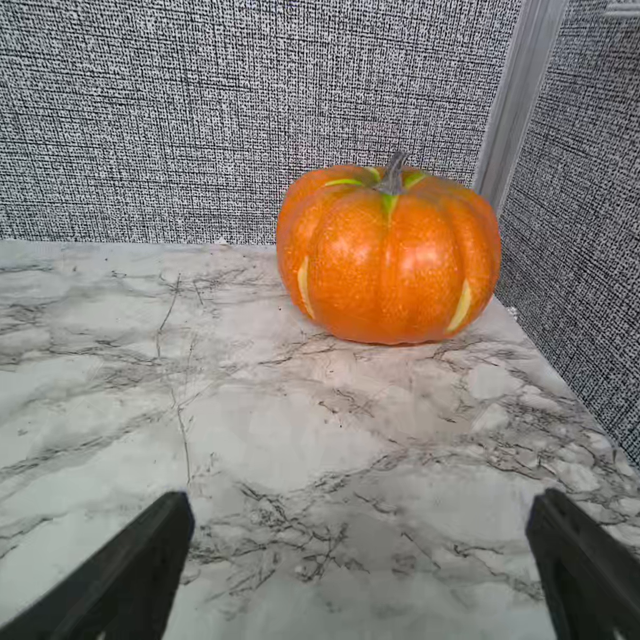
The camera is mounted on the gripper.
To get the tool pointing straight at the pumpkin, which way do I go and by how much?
1.7 cm to the right, 1.1 cm up

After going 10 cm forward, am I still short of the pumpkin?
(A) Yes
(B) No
A

